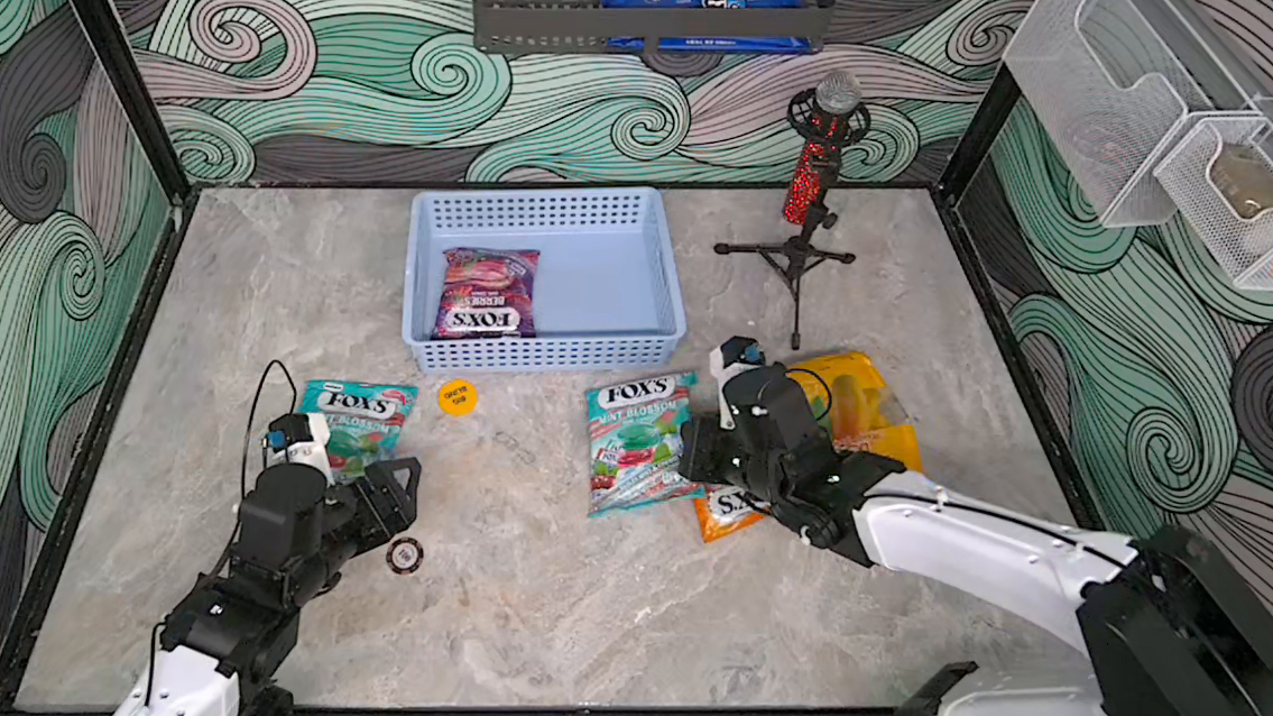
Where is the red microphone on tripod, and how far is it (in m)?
(824, 119), 0.977 m
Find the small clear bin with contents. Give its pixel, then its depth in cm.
(1237, 184), 68.9 cm
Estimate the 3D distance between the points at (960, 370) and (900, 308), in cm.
11.2
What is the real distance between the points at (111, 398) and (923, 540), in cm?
95.8
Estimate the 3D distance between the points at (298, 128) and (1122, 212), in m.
1.01
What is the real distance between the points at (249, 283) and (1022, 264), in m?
1.06
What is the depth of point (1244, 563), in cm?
77.7
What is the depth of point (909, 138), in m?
1.22
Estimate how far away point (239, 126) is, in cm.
119.8
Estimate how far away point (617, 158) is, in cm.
124.2
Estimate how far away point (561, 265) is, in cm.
112.7
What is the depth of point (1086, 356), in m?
0.99
